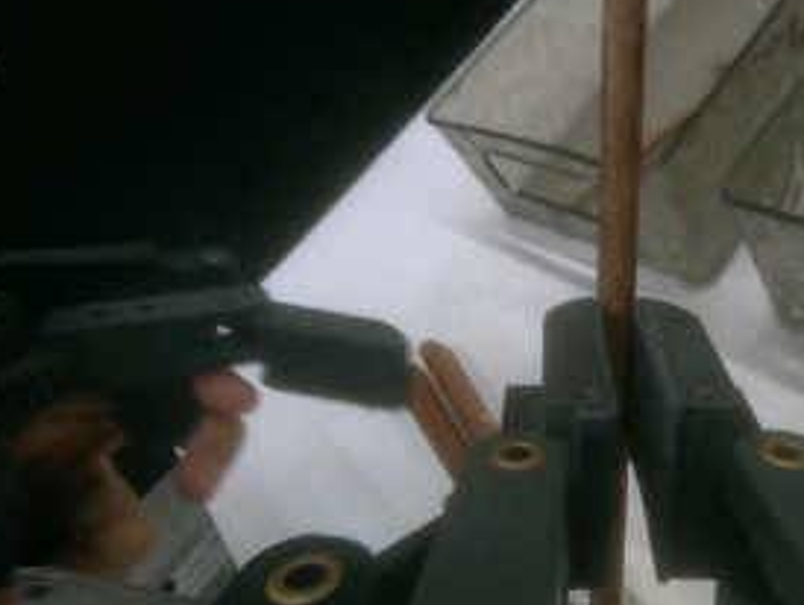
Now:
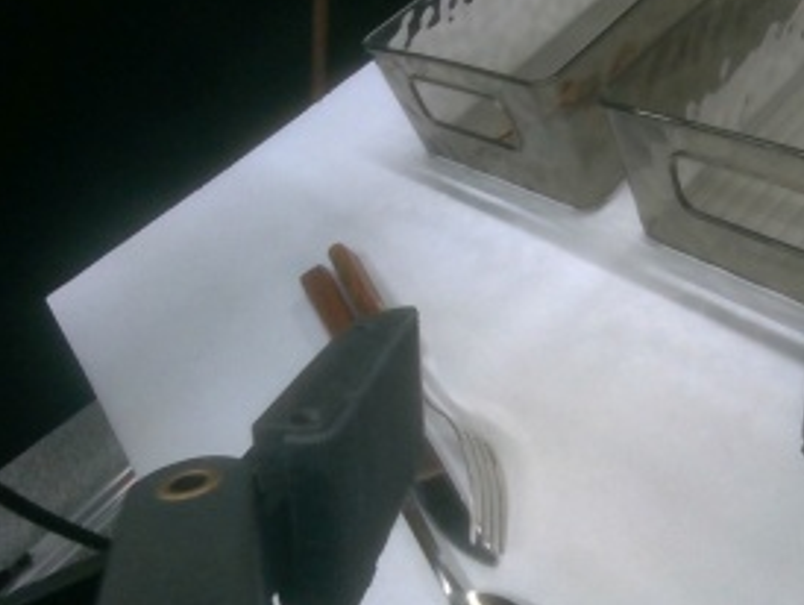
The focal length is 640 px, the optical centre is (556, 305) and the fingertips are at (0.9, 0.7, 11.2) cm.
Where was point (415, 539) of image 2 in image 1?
out of view
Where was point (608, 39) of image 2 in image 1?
[717, 103]
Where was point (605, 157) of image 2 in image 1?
[719, 226]
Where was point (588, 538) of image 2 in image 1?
out of view
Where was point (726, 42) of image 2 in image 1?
out of view
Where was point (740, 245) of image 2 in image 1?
out of view
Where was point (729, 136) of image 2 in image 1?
out of view
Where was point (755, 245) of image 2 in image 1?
out of view
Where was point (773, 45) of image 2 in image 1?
out of view
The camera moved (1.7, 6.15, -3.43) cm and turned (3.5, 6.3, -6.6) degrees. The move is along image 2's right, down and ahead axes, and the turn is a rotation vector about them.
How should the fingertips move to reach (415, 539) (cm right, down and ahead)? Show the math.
In image 1: out of view, so can't triangulate
Depth: about 23.6 cm
Right of the camera = (x - centre x) * depth / focal length = (415 - 556) * 23.6 / 640 = -5.2 cm
Down from the camera = (y - centre y) * depth / focal length = (539 - 305) * 23.6 / 640 = 8.6 cm
From the fingertips = (right, down, depth) - fingertips = (-5.2, 8.6, 23.6) - (0.9, 0.7, 11.2) = (-6.1, 7.9, 12.4) cm
If I closed now, would that point be between the fingertips? no
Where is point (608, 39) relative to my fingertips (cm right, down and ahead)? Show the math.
In image 1: (717, 103)
Lens distortion: small
With the camera's turn undone = (717, 103) rotated by (-3.5, -6.3, 6.6) degrees = (661, 164)
Shift in y = 164 - 39 = 125 px
Pixels from centre = 164 - 305 = -141 px
Depth = (focal length * move down - pixels from centre * move ahead) / shift = (640 * 6.15 - (-141) * (-3.43)) / 125 = (3936 - 483.63) / 125 = 3452.37 / 125 = 27.6 cm
Right of the camera = (x - centre x) * depth / focal length = (608 - 556) * 27.6 / 640 = 2.2 cm
Down from the camera = (y - centre y) * depth / focal length = (39 - 305) * 27.6 / 640 = -11.5 cm
From the fingertips = (right, down, depth) - fingertips = (2.2, -11.5, 27.6) - (0.9, 0.7, 11.2) = (1.3, -12.2, 16.4) cm
If I closed now, would that point be between the fingertips? no
